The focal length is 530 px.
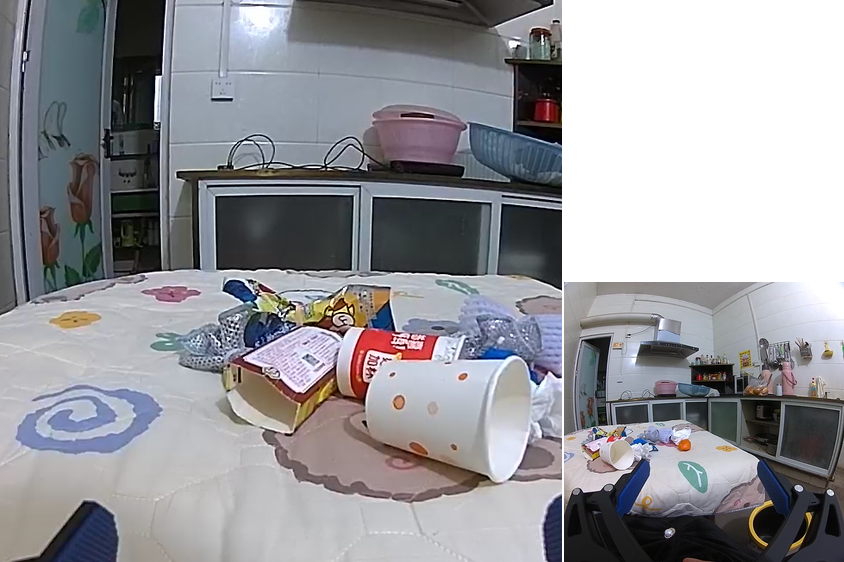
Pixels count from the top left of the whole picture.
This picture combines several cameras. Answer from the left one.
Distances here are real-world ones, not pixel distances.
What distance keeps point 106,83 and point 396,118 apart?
1559 millimetres

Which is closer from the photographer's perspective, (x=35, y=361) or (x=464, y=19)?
(x=35, y=361)

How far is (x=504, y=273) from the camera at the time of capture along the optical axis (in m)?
1.767

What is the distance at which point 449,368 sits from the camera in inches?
10.90

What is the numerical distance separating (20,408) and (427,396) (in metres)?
0.289

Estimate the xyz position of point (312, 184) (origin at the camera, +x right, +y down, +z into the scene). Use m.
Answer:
(0.092, -0.296, 1.601)

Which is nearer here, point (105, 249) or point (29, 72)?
point (29, 72)

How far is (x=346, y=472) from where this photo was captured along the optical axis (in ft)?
0.916

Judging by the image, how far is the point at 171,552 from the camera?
21.7cm

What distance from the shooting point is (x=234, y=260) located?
164.6 cm

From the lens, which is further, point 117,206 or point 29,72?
point 117,206

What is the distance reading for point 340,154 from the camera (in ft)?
7.046

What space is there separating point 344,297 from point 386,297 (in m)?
0.041

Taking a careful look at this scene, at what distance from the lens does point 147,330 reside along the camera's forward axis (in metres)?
0.565

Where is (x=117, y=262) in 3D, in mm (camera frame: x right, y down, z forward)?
(-1025, -135, 3237)

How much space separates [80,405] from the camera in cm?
36.7

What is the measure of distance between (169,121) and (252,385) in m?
1.911
